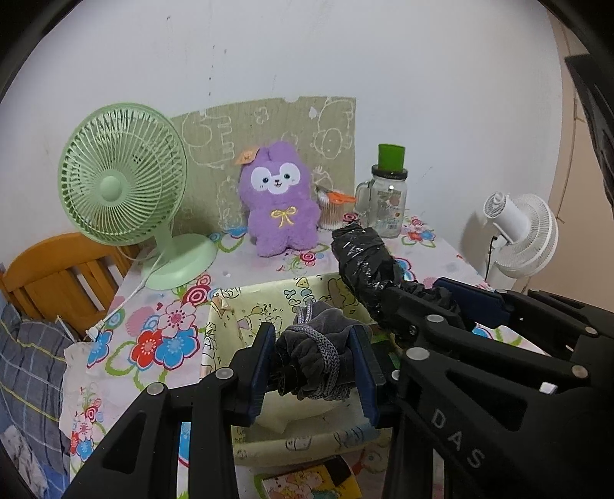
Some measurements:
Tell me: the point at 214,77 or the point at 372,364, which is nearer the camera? point at 372,364
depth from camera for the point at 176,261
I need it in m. 0.401
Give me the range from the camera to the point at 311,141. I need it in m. 0.454
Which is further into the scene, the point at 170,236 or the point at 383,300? point at 170,236
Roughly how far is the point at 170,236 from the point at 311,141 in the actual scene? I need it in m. 0.348
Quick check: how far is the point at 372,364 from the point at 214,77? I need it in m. 0.525
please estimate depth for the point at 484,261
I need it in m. 0.611
